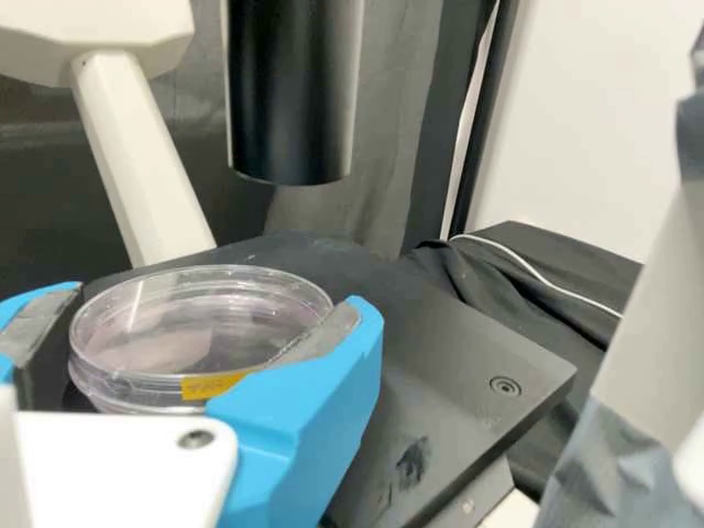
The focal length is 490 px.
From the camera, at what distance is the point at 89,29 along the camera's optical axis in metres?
0.275

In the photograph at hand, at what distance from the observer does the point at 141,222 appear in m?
0.267

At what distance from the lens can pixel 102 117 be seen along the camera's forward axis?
276mm

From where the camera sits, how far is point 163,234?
266mm

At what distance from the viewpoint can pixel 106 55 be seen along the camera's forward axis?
0.928ft

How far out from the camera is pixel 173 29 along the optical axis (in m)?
0.306

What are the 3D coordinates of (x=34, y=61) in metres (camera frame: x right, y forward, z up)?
(-0.177, 0.278, 0.113)

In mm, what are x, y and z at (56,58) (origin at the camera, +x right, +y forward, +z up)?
(-165, 278, 114)

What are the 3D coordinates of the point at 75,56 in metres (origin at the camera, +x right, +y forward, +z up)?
(-0.155, 0.279, 0.116)

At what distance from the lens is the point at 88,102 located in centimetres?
27.8

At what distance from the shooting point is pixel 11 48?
0.876 feet

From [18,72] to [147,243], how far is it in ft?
0.435

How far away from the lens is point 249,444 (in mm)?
71
